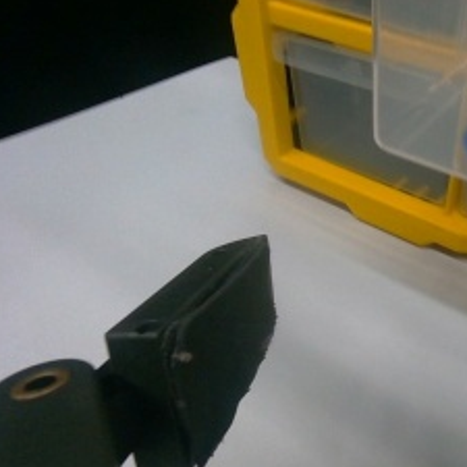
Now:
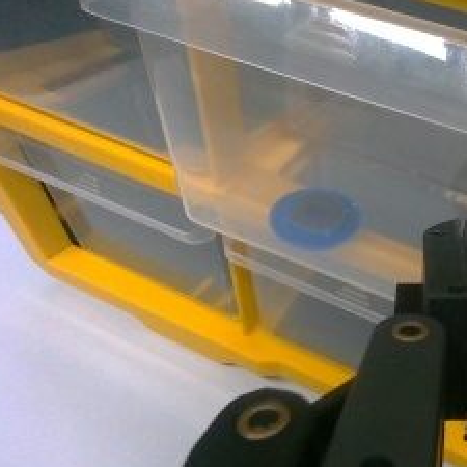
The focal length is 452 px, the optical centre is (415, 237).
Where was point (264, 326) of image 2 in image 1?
[462, 207]
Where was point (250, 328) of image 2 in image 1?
[450, 209]
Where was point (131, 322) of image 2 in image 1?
[340, 213]
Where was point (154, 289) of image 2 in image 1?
[366, 180]
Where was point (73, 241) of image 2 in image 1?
[296, 145]
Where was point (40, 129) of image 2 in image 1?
[321, 26]
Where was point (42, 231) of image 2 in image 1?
[281, 130]
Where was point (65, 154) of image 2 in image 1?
[333, 47]
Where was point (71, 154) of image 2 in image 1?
[339, 46]
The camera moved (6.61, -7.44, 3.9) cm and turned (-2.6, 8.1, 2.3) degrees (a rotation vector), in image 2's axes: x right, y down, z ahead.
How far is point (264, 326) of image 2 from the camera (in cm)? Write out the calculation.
Match in image 1: (462, 207)
Lens distortion: small
Corrected for the turn = (462, 207) rotated by (2.6, -8.1, -2.3) degrees = (396, 186)
Parallax in y = 186 - 326 = -140 px
Pixels from centre = 186 - 237 = -51 px
Depth = (focal length * move down - pixels from centre * move ahead) / parallax = (452 * (-7.44) - (-51) * 3.9) / (-140) = (-3362.88 - (-198.9)) / (-140) = -3163.98 / (-140) = 22.6 cm
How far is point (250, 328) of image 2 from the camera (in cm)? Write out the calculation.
Match in image 1: (450, 209)
Lens distortion: small
Corrected for the turn = (450, 209) rotated by (2.6, -8.1, -2.3) degrees = (384, 188)
Parallax in y = 188 - 328 = -140 px
Pixels from centre = 188 - 237 = -49 px
Depth = (focal length * move down - pixels from centre * move ahead) / parallax = (452 * (-7.44) - (-49) * 3.9) / (-140) = (-3362.88 - (-191.1)) / (-140) = -3171.78 / (-140) = 22.7 cm
